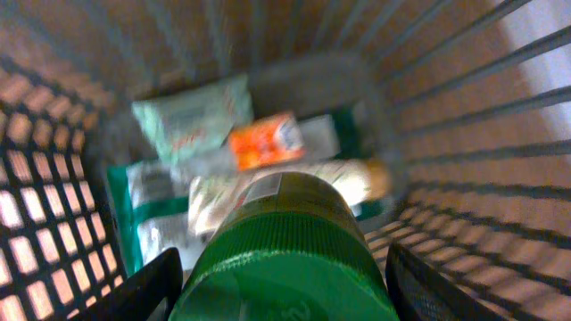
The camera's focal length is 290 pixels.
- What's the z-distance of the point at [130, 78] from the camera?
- 24.9 centimeters.
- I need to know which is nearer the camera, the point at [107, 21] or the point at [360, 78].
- The point at [107, 21].
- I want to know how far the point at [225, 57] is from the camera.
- 27.2 centimeters.
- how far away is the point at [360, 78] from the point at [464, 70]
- 13.8 centimeters.
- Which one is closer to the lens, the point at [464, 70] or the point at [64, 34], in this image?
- The point at [64, 34].
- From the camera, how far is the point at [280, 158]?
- 32.1 centimeters.
